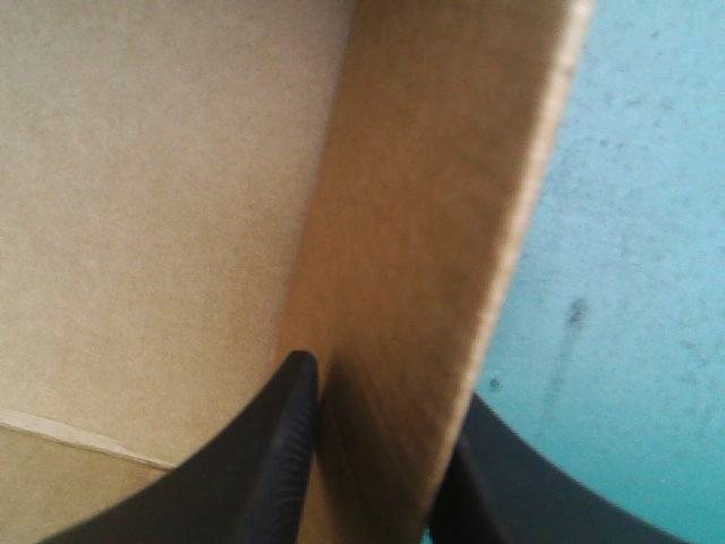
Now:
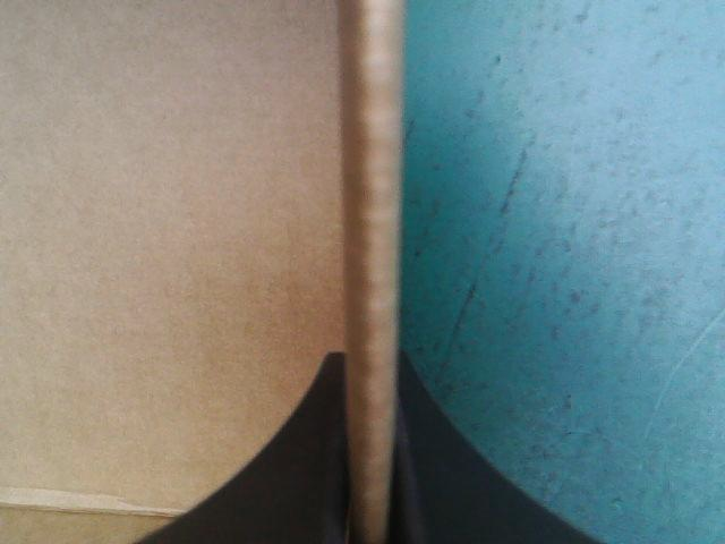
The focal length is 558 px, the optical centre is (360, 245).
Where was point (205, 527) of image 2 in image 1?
on the gripper
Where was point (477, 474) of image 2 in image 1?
on the gripper
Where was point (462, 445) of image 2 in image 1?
on the gripper
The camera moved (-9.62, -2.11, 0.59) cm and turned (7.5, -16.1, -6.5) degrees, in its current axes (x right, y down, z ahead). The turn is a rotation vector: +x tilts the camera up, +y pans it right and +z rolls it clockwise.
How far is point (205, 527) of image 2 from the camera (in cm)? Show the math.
Match in image 1: it moves with the camera, so can't triangulate
Estimated depth: about 6.1 cm
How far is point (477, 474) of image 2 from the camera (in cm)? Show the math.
Match in image 1: it moves with the camera, so can't triangulate
Estimated depth: about 7.6 cm
